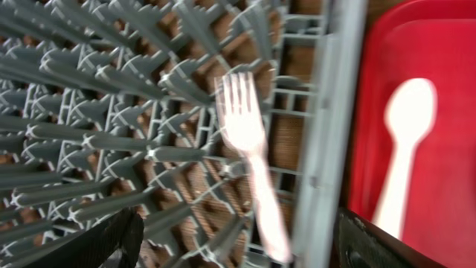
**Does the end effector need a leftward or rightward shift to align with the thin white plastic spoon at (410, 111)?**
right

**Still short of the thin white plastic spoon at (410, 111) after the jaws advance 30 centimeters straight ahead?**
no

